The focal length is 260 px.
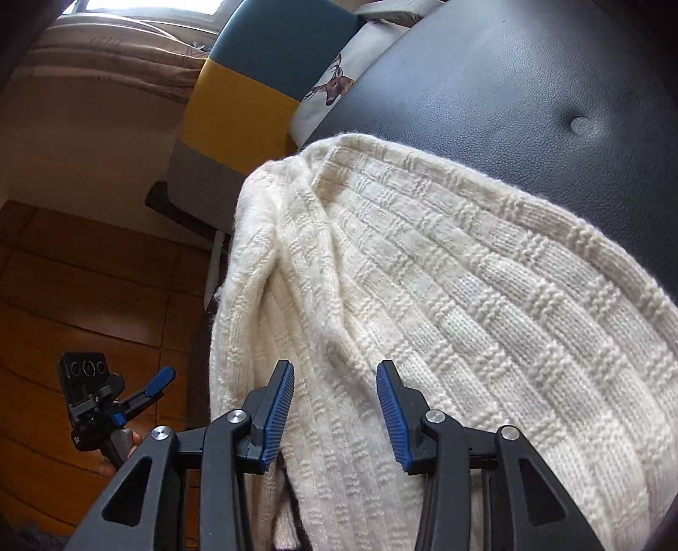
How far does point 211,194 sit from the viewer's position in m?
1.02

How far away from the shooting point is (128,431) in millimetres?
208

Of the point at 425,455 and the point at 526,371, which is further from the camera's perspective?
the point at 526,371

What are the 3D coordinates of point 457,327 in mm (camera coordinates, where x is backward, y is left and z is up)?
(-123, -64, -17)

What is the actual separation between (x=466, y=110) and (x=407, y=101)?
78mm

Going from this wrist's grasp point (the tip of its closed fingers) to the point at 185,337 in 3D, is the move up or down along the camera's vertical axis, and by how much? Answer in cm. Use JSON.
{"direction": "down", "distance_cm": 21.3}

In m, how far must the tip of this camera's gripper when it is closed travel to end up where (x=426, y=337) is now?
0.05

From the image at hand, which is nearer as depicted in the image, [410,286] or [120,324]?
[410,286]

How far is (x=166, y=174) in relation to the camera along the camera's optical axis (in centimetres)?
111.0

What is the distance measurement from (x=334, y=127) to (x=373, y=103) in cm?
8.1

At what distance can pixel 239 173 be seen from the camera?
93.4cm

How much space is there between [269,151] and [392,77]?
0.78 meters

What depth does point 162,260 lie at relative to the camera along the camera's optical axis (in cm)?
145.8

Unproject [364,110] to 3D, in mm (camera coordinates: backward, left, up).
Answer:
(-243, -36, 210)

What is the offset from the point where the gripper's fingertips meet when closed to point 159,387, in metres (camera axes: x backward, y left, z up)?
(-0.142, 0.228, -0.084)

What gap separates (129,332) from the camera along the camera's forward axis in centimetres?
114.2

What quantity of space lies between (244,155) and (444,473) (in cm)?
107.1

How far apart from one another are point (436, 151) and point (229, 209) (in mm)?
1129

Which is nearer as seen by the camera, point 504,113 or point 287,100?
point 504,113

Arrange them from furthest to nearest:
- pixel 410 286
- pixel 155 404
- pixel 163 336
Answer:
pixel 163 336 → pixel 155 404 → pixel 410 286

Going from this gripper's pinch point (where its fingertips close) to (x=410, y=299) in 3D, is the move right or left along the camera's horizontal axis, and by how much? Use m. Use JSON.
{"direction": "right", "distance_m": 0.044}

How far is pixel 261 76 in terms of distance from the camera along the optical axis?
0.61 meters

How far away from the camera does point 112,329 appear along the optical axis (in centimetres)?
107.9

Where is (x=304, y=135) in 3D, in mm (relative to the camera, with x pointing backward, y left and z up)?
(-637, 83, 451)

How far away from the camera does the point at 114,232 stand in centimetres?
128.9

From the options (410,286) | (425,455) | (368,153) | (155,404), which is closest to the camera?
(425,455)

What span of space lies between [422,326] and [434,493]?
101 mm
